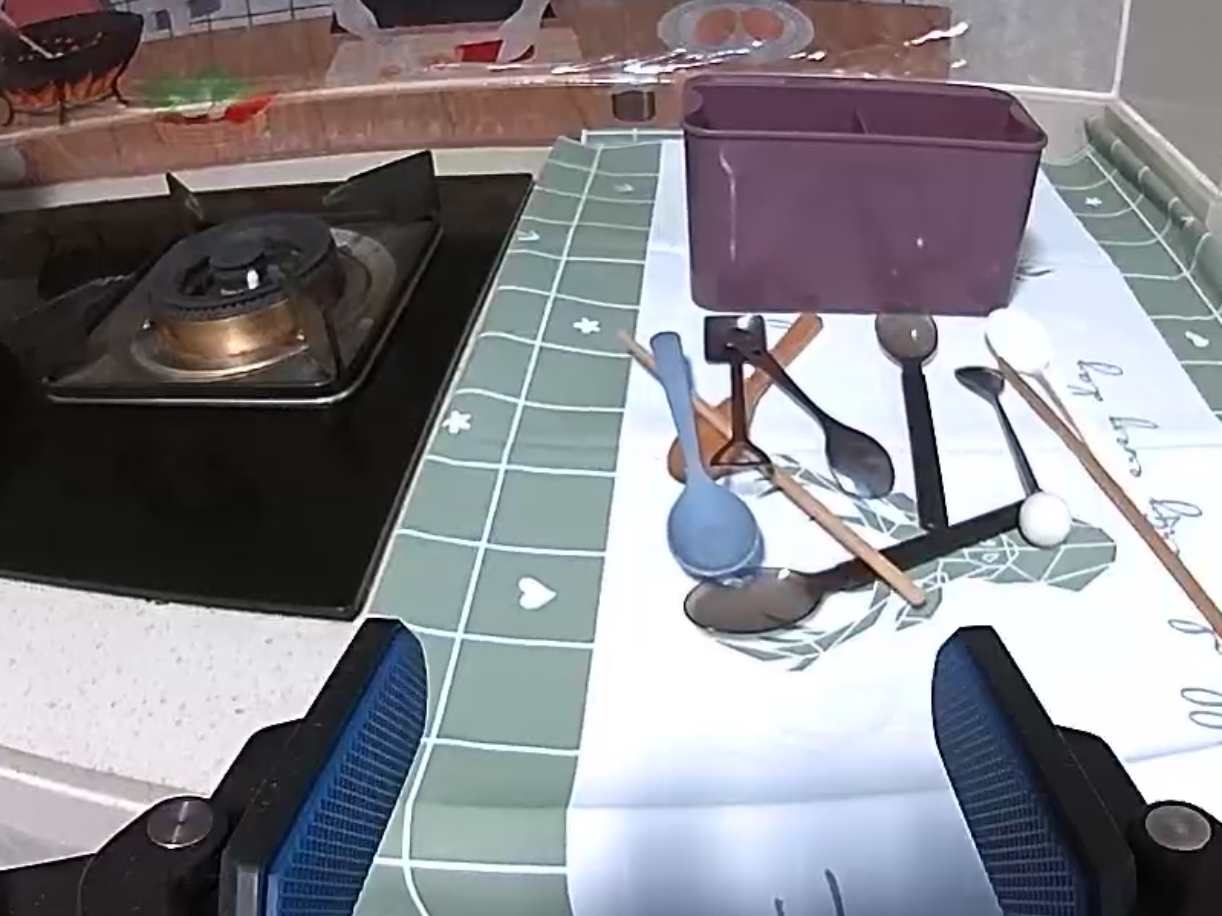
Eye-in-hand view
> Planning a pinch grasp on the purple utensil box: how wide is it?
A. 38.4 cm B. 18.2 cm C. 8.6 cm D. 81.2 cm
B. 18.2 cm
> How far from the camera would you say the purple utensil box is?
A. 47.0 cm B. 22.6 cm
A. 47.0 cm
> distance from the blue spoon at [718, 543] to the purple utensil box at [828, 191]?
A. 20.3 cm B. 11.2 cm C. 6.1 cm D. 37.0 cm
A. 20.3 cm
